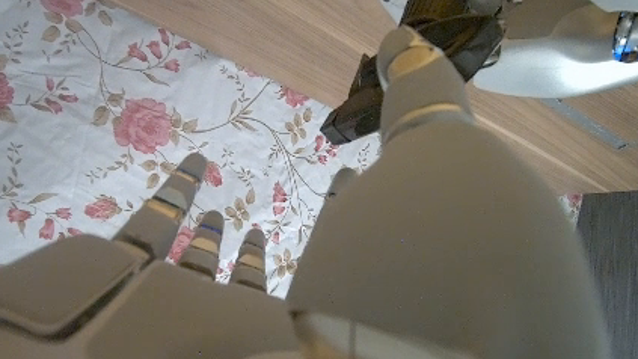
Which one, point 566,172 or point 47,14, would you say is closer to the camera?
point 47,14

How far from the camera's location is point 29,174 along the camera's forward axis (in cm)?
41.8

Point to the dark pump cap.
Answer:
(471,44)

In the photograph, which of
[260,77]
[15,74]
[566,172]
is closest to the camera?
[15,74]

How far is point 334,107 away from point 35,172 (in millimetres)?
489

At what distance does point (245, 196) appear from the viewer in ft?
1.88

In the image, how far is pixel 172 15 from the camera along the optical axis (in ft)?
1.58

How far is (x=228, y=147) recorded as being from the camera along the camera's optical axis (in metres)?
0.56

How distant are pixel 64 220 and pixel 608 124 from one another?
79.9 cm

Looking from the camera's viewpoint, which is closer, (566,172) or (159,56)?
(159,56)

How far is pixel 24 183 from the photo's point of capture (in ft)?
1.36

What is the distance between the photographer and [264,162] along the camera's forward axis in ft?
1.95

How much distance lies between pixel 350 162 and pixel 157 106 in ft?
1.20

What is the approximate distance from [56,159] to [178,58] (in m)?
0.23

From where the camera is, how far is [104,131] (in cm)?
46.8

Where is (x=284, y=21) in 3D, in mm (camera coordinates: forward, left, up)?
(456, 49, 190)

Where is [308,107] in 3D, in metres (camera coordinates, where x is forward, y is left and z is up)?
(0.642, 0.024, 0.122)

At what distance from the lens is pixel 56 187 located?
0.43m
